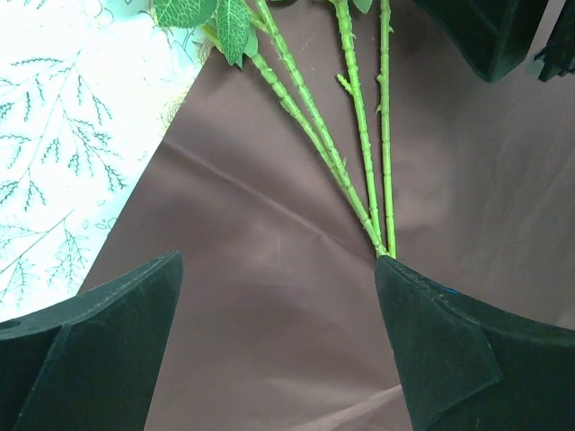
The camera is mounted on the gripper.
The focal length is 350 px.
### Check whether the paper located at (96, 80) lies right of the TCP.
no

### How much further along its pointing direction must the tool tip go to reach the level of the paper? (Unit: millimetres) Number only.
109

